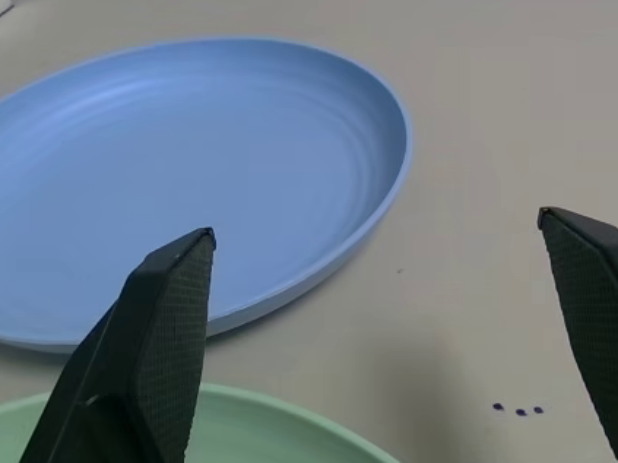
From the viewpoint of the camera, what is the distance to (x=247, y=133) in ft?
0.865

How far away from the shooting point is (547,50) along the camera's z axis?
311mm

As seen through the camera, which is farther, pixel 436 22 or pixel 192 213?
pixel 436 22

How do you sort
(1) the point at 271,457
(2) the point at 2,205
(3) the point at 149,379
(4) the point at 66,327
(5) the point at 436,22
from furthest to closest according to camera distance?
(5) the point at 436,22 → (2) the point at 2,205 → (4) the point at 66,327 → (1) the point at 271,457 → (3) the point at 149,379

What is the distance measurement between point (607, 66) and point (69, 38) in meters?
0.333

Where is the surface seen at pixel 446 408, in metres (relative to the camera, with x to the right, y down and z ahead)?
(0.037, 0.048, 0.156)

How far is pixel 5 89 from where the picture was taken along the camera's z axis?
33.2 centimetres

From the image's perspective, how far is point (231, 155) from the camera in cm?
25.5

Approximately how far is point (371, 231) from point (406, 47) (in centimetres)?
17.0

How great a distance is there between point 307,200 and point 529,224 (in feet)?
0.278

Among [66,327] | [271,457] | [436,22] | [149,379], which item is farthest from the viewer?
[436,22]

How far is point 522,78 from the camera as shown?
11.42 inches

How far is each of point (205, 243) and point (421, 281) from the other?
0.307 ft

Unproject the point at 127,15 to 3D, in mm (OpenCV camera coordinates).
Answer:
(-128, -154, 408)

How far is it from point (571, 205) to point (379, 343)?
0.099 meters

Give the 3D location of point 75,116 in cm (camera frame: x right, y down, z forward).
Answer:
(-11.1, -5.5, 27.8)

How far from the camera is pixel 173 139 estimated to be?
0.268 meters

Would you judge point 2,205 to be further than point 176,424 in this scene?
Yes

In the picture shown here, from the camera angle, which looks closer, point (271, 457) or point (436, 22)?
point (271, 457)

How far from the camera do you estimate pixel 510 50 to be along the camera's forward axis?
31.4 centimetres

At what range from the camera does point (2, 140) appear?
26.1 cm

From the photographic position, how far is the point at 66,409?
79 mm

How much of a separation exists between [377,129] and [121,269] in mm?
117
